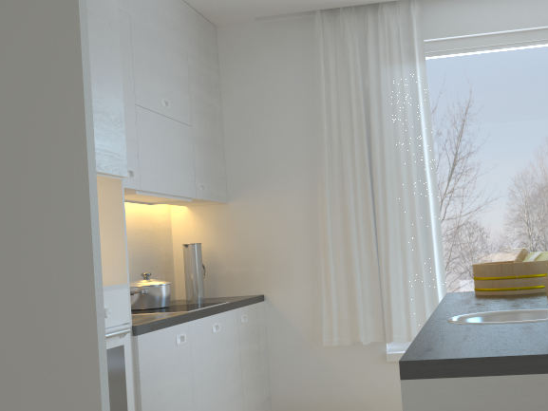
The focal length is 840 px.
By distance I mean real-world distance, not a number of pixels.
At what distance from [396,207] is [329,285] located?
636 millimetres

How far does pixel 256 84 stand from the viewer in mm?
5431

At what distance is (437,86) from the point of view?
5243mm

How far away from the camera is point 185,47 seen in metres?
4.90

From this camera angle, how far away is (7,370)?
98 cm

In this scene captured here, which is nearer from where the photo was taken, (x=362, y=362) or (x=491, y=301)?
(x=491, y=301)

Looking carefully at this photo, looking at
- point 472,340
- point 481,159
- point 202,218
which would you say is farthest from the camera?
point 202,218

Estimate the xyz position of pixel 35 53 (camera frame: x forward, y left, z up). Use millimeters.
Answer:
(987, 272, 174)

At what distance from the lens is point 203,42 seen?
5.23 m

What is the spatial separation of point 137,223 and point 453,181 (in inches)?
76.6

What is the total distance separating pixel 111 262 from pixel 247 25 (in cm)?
250

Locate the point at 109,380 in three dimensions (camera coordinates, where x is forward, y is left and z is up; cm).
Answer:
(319, 61, -66)

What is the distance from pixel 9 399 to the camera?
0.98 meters

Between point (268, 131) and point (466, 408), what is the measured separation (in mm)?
3817

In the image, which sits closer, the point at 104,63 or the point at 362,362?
the point at 104,63

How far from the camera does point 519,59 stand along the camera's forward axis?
5.12 metres

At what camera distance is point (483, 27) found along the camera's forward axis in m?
5.09

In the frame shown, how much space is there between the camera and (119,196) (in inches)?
136

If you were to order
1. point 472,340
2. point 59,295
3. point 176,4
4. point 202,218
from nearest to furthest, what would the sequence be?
point 59,295 → point 472,340 → point 176,4 → point 202,218

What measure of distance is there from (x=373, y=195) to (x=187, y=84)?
1.31m

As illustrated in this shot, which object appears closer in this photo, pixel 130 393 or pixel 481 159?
pixel 130 393

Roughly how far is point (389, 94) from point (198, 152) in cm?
122

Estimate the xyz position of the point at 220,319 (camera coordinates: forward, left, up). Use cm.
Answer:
(447, 28, -60)
